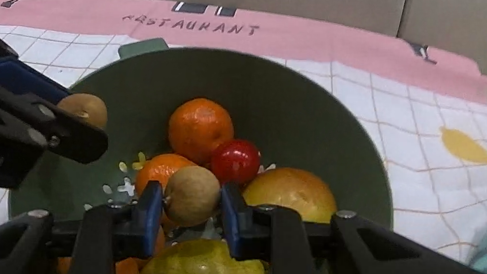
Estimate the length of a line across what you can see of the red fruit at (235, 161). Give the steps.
True size ≈ 2.8 cm
Endpoints: (219, 146), (252, 178)
Size in the image = √((252 − 219)² + (178 − 146)²) = 46 px
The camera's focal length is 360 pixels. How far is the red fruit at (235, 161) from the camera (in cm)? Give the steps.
Distance from the camera = focal length × true size ÷ size in the image = 360 × 2.8 ÷ 46 = 21.9 cm
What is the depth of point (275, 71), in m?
0.23
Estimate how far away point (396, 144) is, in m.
0.29
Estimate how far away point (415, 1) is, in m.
0.41
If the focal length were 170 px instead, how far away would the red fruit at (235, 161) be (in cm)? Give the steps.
Distance from the camera = focal length × true size ÷ size in the image = 170 × 2.8 ÷ 46 = 10.3 cm
